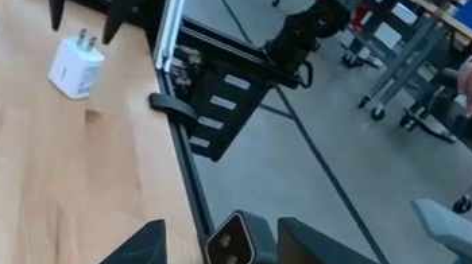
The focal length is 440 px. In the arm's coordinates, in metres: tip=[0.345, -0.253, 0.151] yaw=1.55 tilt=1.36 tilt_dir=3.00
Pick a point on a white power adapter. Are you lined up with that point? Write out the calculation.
White power adapter: at (74, 66)
Spot straight below the gripper: below the picture
Offset right in the picture ≈ -0.056 m
Offset up in the picture ≈ 0.298 m
Picture right, in the arm's axes = (cos(yaw), sin(yaw)) = (cos(1.55), sin(1.55)) = (0.021, 1.000)
Picture up, in the arm's axes = (-sin(yaw), cos(yaw)) = (-1.000, 0.021)
Move = offset right × picture right + offset up × picture up = -0.056 × (0.021, 1.000) + 0.298 × (-1.000, 0.021) = (-0.299, -0.050) m
Goal = tip + move = (0.345, -0.253) + (-0.299, -0.050) = (0.046, -0.303) m
Length of the move = √((-0.299)² + (-0.050)²) = 0.303 m
Lined up (within 0.02 m)? 0.303 ≥ 0.02, so no
